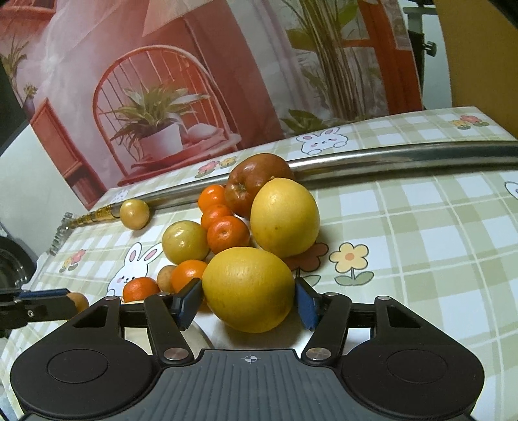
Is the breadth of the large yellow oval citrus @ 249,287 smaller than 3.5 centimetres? no
